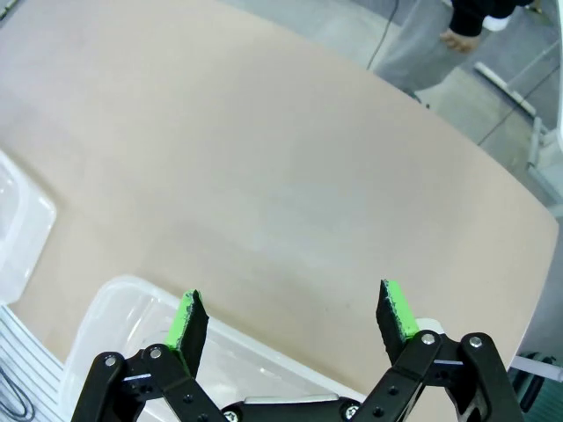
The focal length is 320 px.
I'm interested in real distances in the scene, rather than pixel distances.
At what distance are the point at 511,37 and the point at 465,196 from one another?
157.5 cm

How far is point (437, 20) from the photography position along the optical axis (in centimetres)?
55.9

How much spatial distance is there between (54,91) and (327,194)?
17.75 inches

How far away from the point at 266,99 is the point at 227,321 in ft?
0.916

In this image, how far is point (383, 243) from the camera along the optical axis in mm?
372

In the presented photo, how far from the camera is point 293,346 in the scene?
35.1 centimetres

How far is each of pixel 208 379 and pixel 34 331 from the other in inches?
10.43

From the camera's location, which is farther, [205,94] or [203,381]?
[205,94]

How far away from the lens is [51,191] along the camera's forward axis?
36.5 cm

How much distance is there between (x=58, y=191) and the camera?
1.200 feet

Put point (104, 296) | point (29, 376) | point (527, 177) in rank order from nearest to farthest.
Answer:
1. point (104, 296)
2. point (29, 376)
3. point (527, 177)

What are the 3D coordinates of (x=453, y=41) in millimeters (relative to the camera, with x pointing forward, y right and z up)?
(540, 367, 376)

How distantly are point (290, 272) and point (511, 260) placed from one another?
32.4 cm

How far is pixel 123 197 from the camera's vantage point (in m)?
0.369

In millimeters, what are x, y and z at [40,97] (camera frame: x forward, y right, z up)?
(387, -395, 197)

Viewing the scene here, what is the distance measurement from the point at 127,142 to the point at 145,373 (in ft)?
1.189

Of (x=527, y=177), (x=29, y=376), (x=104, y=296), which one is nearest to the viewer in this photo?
(x=104, y=296)

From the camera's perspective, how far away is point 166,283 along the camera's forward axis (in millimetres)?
356

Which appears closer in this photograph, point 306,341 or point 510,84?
point 306,341

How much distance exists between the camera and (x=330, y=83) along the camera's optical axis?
404 millimetres

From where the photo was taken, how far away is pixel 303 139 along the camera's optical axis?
1.274 ft

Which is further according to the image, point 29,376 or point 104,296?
point 29,376

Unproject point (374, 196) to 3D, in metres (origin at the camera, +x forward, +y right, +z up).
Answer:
(0.381, 0.114, 0.026)
